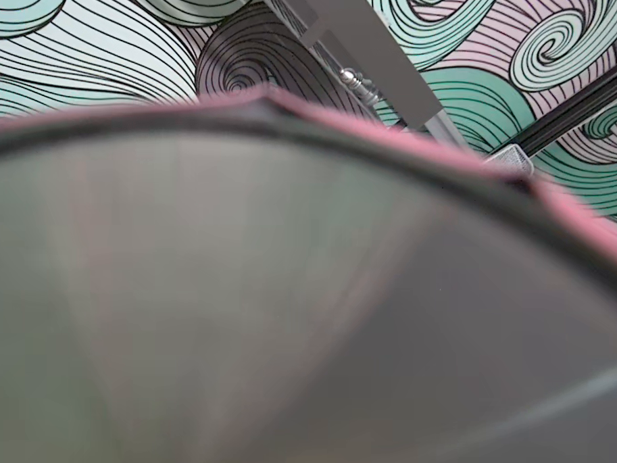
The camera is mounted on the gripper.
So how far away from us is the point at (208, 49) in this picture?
Around 60.7cm.
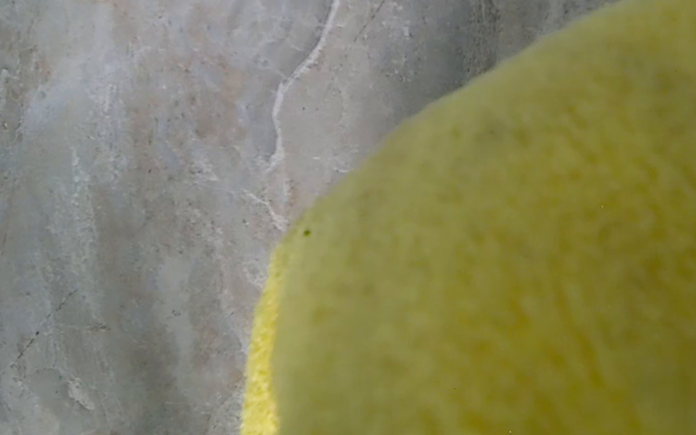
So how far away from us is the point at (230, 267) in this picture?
Around 19.9cm.
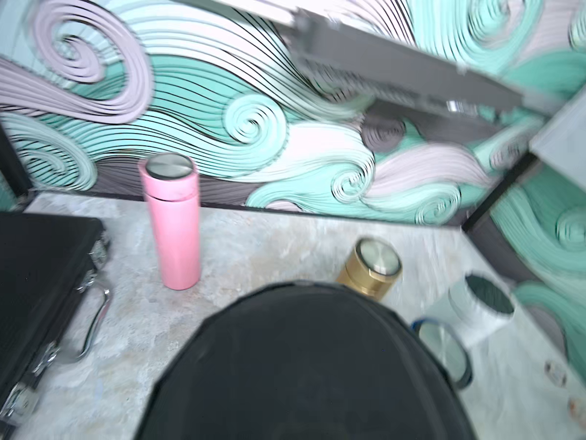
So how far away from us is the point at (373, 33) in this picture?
Around 44.9cm.
